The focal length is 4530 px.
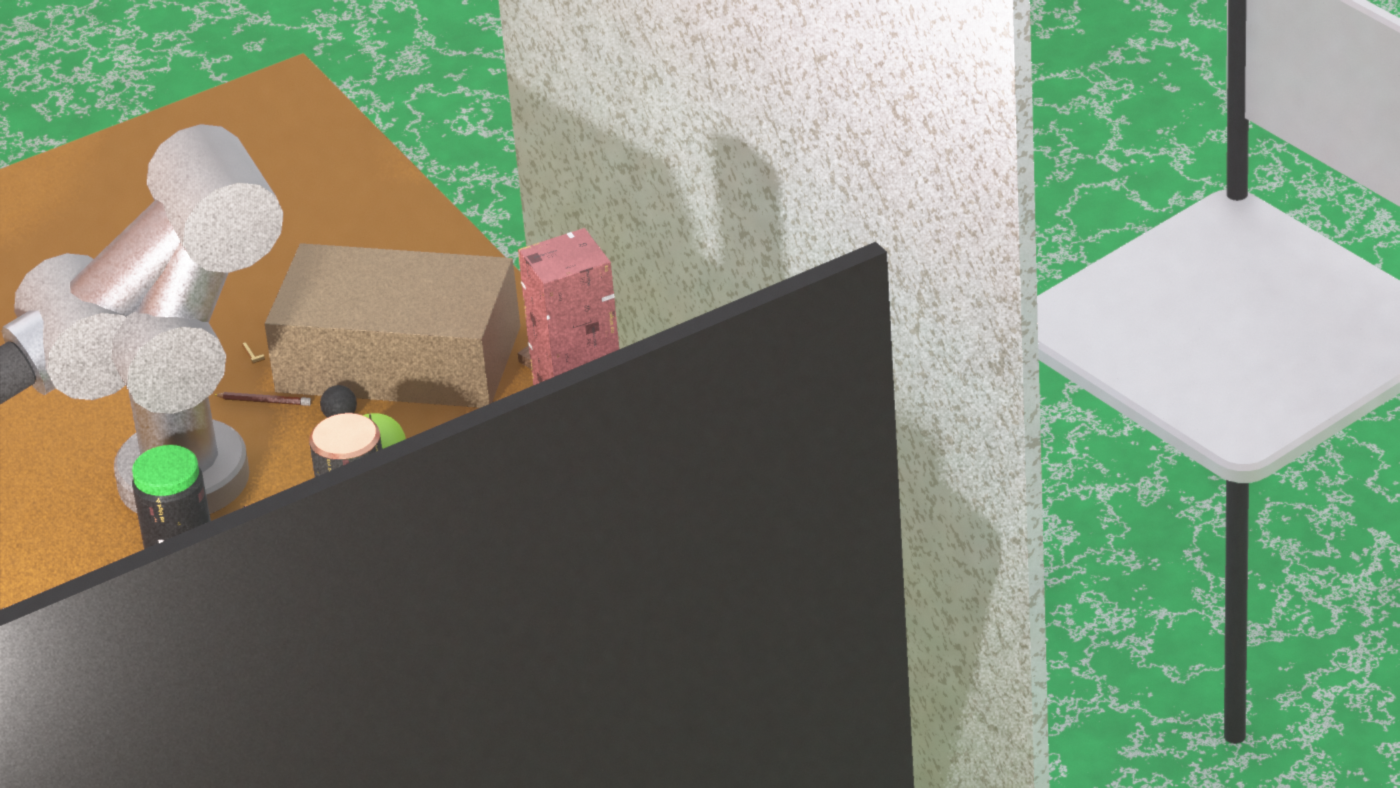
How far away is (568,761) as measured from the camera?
172.45 inches

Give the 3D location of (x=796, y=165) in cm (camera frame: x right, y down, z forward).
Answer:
(10.7, -25.2, 500.0)

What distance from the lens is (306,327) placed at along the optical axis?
4881mm

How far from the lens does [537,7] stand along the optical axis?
549.2 centimetres

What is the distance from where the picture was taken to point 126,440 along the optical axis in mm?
4901

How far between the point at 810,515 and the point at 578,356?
535mm

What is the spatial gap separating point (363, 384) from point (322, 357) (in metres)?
0.054

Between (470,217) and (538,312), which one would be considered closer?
(538,312)

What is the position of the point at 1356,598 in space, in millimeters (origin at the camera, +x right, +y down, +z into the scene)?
(863, 269, 5949)

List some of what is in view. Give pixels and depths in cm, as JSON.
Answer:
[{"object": "ball", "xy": [338, 401], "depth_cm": 487.5}, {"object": "box", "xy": [567, 303], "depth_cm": 478.5}]

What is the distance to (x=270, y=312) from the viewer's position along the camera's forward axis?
490.4 centimetres

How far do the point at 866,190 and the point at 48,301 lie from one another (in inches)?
34.65

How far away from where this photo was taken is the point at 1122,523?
6.098 meters

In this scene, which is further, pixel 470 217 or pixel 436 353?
pixel 470 217

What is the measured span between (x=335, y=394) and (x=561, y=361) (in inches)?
9.96

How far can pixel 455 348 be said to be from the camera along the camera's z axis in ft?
15.937

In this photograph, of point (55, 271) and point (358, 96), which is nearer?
point (55, 271)

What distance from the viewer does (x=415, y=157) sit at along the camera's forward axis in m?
6.871
